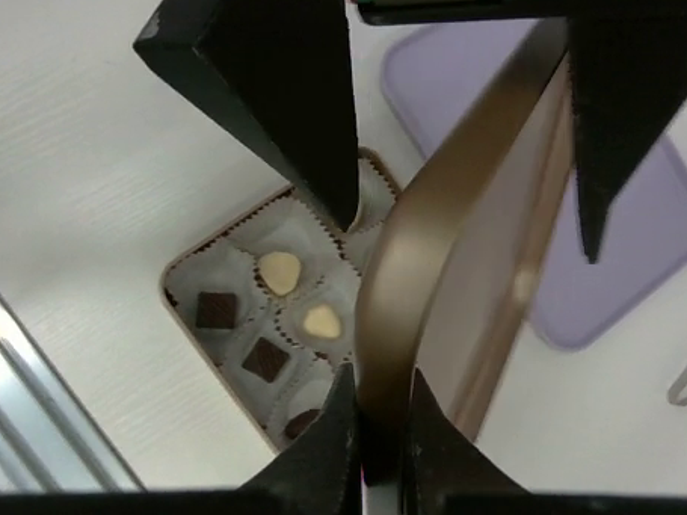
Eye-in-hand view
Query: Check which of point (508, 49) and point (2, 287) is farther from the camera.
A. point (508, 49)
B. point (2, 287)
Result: A. point (508, 49)
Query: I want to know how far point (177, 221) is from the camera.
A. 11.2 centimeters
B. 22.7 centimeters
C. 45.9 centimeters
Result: C. 45.9 centimeters
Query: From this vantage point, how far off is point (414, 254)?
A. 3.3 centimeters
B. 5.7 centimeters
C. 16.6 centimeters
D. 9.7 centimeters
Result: D. 9.7 centimeters
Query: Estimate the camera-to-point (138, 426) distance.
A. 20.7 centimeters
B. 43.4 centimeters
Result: B. 43.4 centimeters
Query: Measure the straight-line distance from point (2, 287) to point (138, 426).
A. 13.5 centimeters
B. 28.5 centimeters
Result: A. 13.5 centimeters
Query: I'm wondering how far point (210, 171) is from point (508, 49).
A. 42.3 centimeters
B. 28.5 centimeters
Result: B. 28.5 centimeters
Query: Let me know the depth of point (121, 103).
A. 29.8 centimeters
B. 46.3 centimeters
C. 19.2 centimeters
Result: B. 46.3 centimeters
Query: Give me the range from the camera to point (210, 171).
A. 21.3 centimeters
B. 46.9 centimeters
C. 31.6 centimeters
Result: B. 46.9 centimeters
